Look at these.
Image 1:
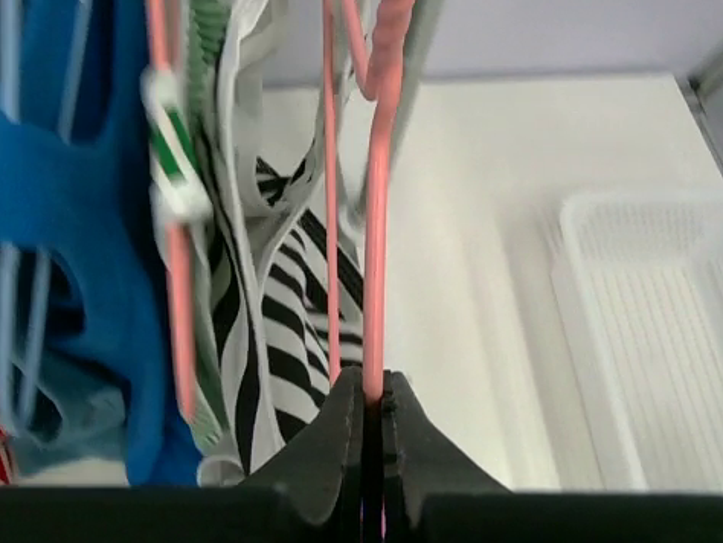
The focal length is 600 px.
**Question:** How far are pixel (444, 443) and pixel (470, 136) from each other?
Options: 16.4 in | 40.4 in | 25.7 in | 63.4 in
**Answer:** 25.7 in

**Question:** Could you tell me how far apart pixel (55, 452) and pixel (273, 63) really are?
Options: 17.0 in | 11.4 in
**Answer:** 17.0 in

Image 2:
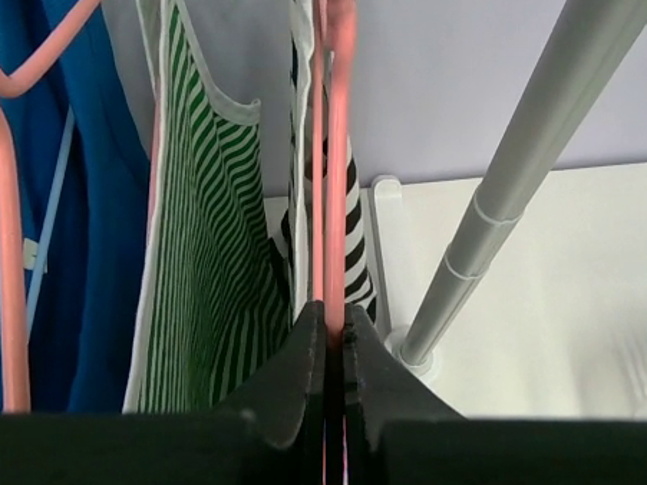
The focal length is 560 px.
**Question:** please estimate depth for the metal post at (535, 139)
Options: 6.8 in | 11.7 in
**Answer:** 6.8 in

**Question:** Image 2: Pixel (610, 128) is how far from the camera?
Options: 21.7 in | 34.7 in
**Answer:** 21.7 in

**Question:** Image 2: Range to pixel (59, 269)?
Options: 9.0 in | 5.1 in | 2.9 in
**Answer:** 9.0 in

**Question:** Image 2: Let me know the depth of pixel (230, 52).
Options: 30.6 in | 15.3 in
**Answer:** 15.3 in

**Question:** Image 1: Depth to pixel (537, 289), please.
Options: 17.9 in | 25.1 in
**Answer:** 25.1 in

